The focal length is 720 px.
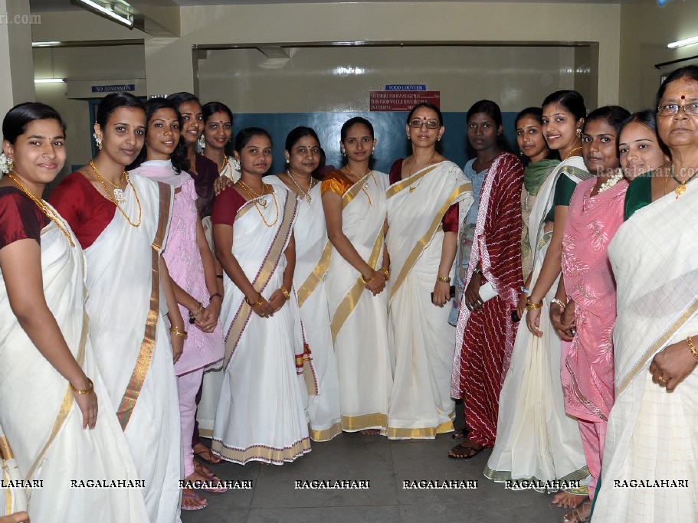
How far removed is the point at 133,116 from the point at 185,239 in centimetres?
76

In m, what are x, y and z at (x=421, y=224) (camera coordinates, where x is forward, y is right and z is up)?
(3.79, 0.39, 0.19)

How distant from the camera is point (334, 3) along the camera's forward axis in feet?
22.2

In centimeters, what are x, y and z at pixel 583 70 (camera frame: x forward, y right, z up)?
(759, 250, 204)

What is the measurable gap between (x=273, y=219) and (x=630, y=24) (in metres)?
4.70

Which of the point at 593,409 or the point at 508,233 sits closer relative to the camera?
the point at 593,409

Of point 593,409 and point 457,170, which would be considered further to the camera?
point 457,170

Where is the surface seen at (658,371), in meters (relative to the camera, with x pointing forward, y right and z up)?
(1.95, 0.85, -0.30)

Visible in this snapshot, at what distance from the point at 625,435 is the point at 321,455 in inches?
75.5

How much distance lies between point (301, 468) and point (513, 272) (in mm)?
1387

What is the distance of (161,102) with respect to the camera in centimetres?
307

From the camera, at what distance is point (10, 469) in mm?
2188

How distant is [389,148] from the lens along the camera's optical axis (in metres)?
8.36

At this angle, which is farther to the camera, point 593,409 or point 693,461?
point 593,409

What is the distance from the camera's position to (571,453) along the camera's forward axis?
3144mm

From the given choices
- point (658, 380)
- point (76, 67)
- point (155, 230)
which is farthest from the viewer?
point (76, 67)

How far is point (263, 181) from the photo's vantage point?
3613 mm

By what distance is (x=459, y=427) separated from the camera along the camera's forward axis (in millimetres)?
4134

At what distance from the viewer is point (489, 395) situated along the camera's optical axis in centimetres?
353

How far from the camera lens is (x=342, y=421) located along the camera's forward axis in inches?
154

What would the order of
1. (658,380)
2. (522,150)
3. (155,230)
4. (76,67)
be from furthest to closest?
(76,67) → (522,150) → (155,230) → (658,380)

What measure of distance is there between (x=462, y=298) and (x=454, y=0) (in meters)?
4.03

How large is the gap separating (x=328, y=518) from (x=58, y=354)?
1.40 meters
